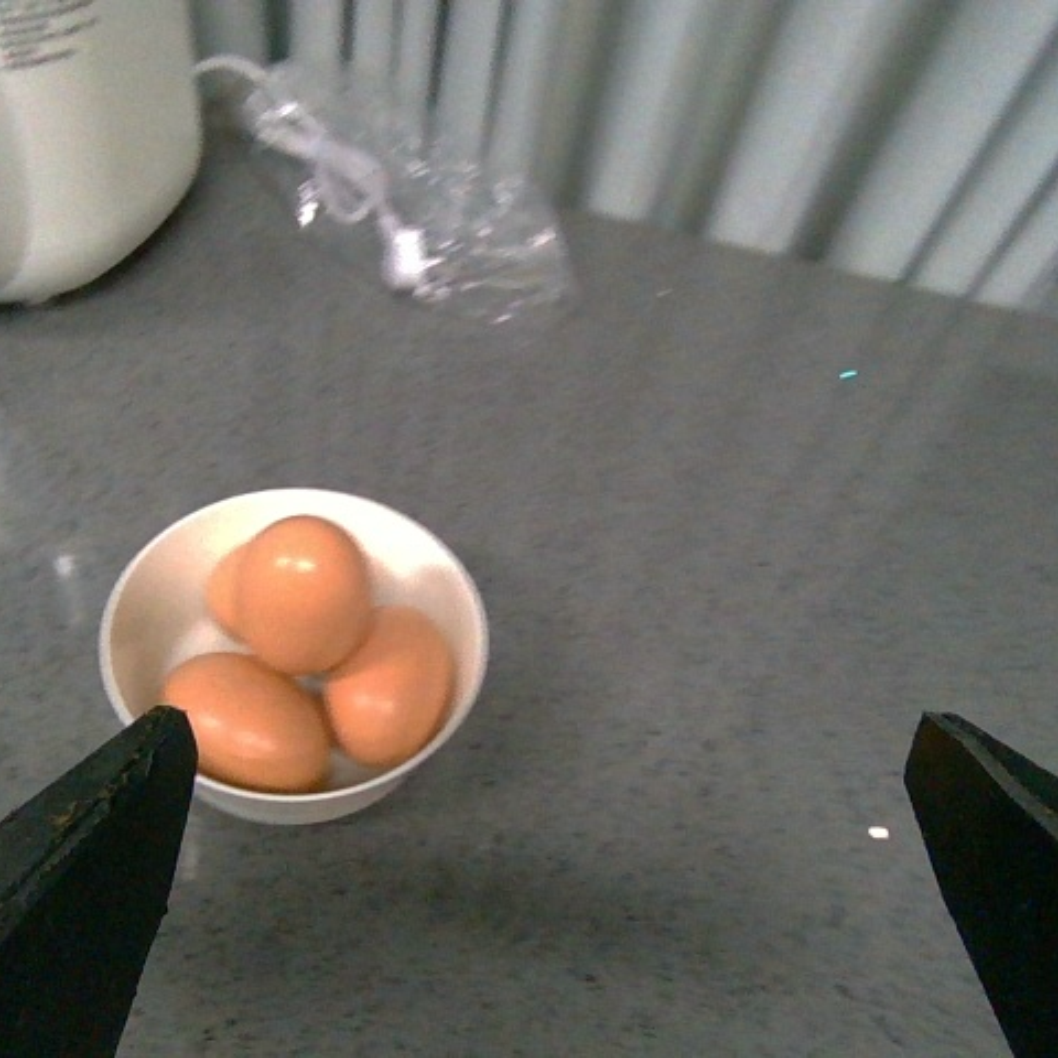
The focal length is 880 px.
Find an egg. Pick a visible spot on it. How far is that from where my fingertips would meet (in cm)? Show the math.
Where the fingertips would meet: pixel (533, 736), depth ≈ 10.0 cm
Egg: pixel (258, 728), depth ≈ 25.9 cm
Forward = object depth - fingertip depth = 25.9 - 10.0 = 15.9 cm
Right of the fingertips ≈ -6.8 cm
Down from the fingertips ≈ 3.3 cm
Total distance = √(forward² + right² + down²) = √(15.9² + (-6.8)² + 3.3²) = 17.6 cm
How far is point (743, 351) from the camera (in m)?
0.516
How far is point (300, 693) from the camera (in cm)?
27.4
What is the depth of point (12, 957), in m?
0.069
